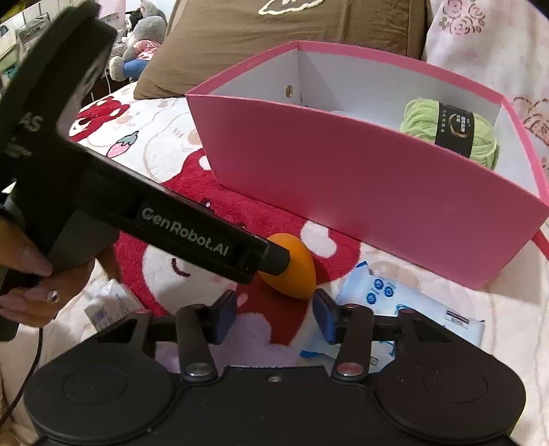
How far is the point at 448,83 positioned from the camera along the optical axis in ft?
0.638

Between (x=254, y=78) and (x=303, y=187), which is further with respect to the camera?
(x=254, y=78)

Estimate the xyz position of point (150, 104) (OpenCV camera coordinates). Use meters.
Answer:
(-0.279, -0.295, 0.470)

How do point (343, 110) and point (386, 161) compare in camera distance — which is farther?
point (343, 110)

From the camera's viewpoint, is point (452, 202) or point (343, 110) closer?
point (452, 202)

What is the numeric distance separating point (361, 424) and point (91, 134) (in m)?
0.628

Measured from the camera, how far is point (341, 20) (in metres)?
0.241

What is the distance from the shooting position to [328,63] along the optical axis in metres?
0.263

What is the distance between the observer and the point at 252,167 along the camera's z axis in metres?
0.212

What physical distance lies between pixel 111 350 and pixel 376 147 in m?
0.157

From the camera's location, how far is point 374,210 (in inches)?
6.92

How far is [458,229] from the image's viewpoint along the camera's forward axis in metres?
0.140

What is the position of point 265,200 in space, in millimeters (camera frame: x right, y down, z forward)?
(-10, -33, 243)

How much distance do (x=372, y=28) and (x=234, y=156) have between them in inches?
10.05

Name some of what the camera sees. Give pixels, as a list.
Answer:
- blue-white wipes packet (405, 302)

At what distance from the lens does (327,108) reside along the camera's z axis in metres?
0.319

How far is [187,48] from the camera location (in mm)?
394

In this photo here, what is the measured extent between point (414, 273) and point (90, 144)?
0.574m
